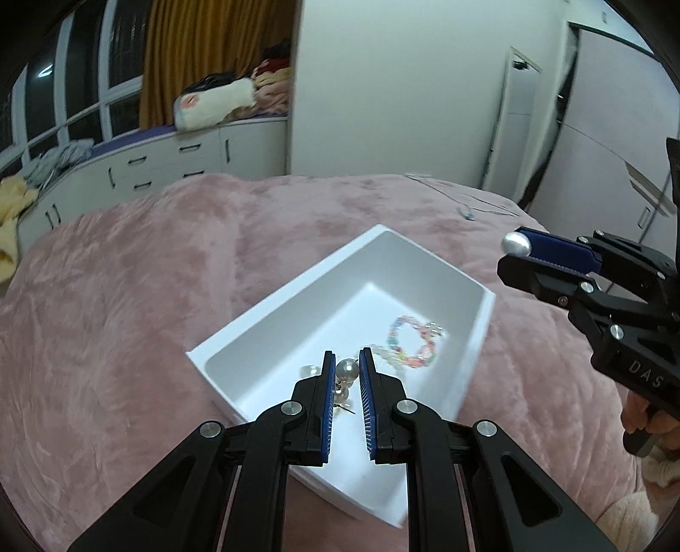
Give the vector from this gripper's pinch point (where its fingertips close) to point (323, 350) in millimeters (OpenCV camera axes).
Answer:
(-23, 34, 180)

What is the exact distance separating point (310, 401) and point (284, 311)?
0.15 m

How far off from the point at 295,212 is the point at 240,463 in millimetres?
493

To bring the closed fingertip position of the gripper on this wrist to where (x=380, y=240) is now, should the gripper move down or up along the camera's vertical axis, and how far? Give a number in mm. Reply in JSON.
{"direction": "up", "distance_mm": 106}

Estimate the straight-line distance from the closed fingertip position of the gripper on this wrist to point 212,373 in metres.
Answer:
0.11

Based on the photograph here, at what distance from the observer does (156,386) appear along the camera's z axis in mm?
203

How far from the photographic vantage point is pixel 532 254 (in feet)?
0.41

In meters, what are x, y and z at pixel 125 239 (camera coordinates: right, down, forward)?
(-0.409, -0.101, 0.358)

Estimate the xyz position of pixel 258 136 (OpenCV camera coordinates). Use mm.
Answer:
(-458, -854, 1185)

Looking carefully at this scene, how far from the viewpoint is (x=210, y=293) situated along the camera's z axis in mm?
309

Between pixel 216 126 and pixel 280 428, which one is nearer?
pixel 280 428

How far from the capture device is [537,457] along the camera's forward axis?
230mm

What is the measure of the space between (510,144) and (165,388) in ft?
6.47

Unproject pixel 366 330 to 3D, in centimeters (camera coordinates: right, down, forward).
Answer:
(3.2, 5.0, 34.5)

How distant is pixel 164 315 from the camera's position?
0.25 metres

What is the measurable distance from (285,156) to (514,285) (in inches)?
58.43

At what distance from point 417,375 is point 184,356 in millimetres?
274

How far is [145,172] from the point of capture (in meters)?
1.08

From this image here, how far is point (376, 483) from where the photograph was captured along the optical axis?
0.685 ft

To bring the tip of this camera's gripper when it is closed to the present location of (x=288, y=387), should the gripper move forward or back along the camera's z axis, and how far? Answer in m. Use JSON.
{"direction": "forward", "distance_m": 0.137}

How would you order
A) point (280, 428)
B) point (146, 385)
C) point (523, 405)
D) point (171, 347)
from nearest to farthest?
point (280, 428), point (146, 385), point (171, 347), point (523, 405)

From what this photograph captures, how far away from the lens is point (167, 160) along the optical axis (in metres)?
1.10

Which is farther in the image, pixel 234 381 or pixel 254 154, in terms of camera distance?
pixel 254 154

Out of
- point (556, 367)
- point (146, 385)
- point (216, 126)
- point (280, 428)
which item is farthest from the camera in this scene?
point (216, 126)

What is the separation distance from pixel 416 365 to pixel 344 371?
0.757 ft

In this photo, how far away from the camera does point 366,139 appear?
3.557 feet

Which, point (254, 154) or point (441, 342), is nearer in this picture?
point (441, 342)
